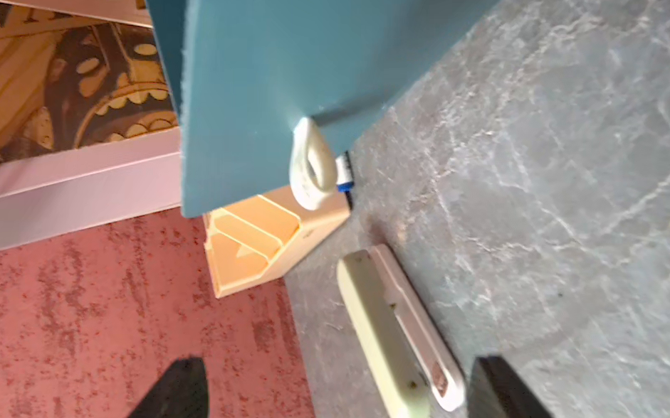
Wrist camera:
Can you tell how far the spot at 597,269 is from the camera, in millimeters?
187 mm

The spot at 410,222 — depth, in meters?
0.315 m

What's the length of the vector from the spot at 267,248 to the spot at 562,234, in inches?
14.6 in

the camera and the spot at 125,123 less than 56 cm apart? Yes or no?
yes

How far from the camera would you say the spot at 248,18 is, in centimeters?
7.2 cm

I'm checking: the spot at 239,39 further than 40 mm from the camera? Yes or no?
yes

